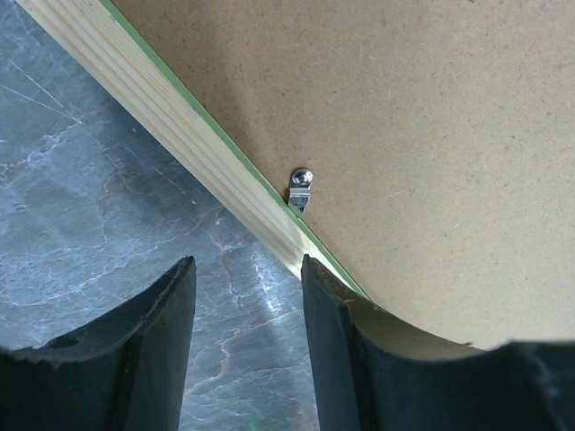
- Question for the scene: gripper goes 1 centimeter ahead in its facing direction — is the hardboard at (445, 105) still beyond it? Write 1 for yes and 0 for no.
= 1
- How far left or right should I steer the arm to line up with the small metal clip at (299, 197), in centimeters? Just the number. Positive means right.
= 1.9
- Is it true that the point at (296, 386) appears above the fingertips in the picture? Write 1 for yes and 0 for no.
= 0
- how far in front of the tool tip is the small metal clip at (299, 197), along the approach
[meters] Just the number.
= 0.017
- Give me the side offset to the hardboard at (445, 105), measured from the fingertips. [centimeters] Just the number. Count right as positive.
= 6.6
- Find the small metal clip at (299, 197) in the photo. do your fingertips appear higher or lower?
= lower
